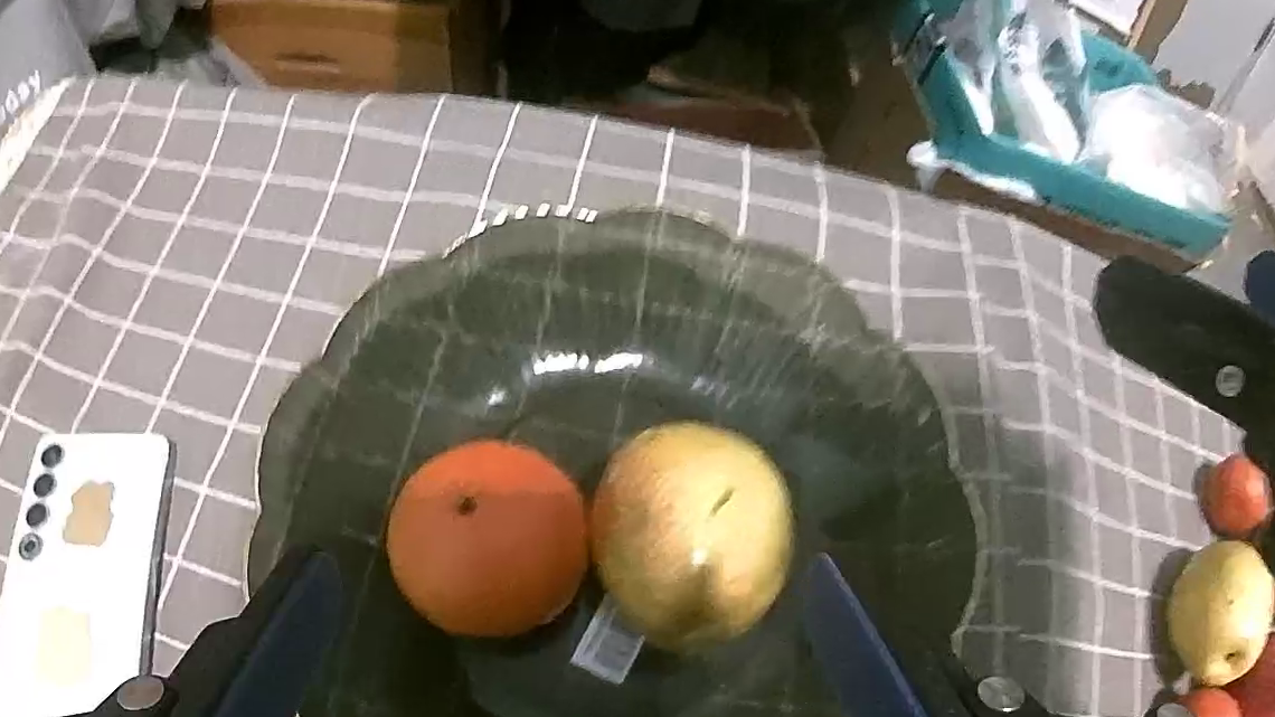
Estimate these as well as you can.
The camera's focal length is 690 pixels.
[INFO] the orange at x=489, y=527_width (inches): 2.4
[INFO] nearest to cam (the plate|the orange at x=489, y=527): orange
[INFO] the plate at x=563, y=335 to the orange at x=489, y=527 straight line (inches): 4.2
